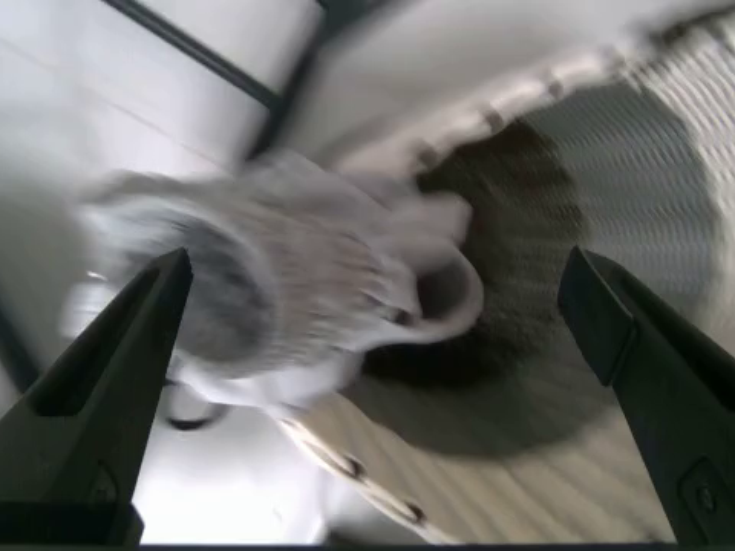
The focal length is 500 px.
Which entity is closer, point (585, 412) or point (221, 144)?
point (585, 412)

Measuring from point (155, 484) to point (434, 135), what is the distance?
0.614 metres

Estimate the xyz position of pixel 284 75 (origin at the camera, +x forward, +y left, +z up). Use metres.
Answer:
(0.610, 0.104, 0.247)

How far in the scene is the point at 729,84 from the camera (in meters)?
0.371

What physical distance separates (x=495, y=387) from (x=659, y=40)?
40.9cm

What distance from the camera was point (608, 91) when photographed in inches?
17.08

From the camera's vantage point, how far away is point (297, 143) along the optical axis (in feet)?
2.078

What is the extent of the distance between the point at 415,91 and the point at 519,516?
0.536 metres

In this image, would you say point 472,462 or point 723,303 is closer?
point 472,462

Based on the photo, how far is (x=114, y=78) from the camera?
54.5cm

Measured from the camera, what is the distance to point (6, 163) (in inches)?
20.54

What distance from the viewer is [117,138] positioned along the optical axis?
0.557 metres

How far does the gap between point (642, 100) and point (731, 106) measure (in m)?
0.062

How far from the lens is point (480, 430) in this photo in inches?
18.75

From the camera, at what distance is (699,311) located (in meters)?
0.522

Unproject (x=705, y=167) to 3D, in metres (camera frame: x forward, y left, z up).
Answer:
(0.468, -0.307, 0.098)

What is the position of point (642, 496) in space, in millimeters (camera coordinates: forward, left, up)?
(364, -196, -158)

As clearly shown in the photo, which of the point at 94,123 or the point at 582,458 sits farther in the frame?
the point at 94,123

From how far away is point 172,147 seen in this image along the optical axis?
1.904ft

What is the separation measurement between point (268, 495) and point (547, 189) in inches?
21.90

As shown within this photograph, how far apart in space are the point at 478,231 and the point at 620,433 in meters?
0.351
